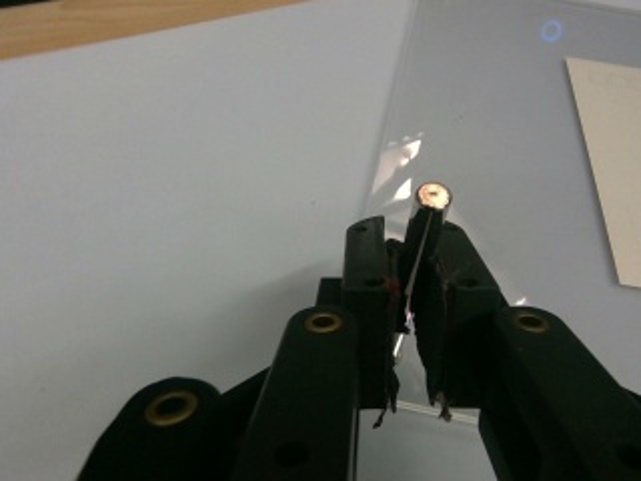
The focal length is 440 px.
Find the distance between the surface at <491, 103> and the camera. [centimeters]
19.6 cm
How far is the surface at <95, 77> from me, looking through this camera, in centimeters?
20.0 cm
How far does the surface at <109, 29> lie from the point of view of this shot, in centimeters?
25.7 cm
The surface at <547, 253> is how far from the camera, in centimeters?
15.0 cm
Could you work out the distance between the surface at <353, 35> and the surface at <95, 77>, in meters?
0.123 m
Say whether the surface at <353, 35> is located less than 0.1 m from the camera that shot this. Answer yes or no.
no
